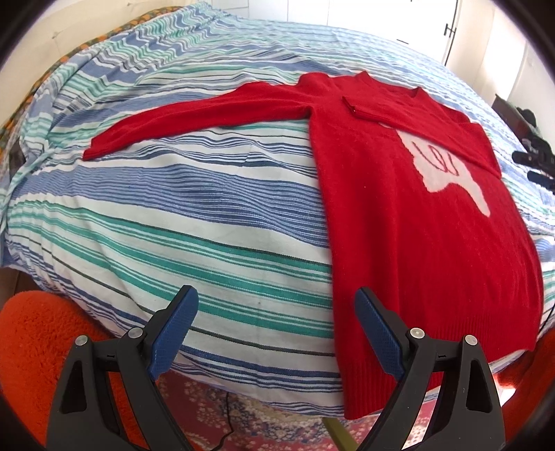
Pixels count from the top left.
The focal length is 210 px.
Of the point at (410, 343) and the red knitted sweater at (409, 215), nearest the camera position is the point at (410, 343).
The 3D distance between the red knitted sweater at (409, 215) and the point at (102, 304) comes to 10.0 inches.
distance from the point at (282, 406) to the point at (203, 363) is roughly 2.4 inches
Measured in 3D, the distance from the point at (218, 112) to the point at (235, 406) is 25.5 inches.
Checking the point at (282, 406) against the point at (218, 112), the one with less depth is the point at (282, 406).
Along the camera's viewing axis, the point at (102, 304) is 4.6 inches out.
